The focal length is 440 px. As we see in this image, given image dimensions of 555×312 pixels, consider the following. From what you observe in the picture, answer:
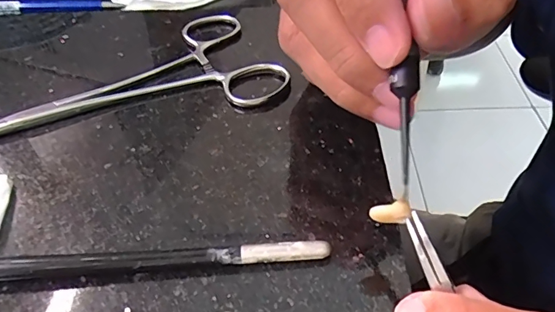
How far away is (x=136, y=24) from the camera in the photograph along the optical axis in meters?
0.250

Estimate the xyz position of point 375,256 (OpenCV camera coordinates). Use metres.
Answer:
(0.032, 0.033, 0.144)

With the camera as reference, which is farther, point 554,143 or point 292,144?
point 554,143

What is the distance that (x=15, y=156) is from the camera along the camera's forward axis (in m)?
0.183

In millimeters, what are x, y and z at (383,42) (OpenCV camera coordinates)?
(29, -31, 122)

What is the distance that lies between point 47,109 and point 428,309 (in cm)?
17.3

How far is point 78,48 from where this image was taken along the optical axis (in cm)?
23.4

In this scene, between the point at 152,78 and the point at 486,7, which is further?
the point at 152,78

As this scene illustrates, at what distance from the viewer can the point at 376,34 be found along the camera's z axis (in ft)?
0.400

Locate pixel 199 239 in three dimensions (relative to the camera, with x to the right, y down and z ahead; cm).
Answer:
(-2.6, 2.8, 15.2)

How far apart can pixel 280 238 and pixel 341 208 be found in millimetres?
25

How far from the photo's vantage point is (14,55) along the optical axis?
23.5 centimetres

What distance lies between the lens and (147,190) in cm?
16.8

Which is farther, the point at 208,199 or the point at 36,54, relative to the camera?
the point at 36,54

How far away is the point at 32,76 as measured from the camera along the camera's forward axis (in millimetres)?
220

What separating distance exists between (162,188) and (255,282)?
0.053 meters

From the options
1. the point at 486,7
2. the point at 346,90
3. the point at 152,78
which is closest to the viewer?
the point at 486,7

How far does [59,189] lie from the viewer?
0.170 m

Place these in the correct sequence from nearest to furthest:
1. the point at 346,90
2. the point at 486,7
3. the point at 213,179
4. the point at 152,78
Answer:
the point at 486,7
the point at 346,90
the point at 213,179
the point at 152,78

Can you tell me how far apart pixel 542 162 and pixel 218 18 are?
22.8 centimetres

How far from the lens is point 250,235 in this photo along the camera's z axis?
15.2 cm

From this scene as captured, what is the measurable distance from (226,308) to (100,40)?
0.170 metres

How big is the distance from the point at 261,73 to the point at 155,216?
89 millimetres
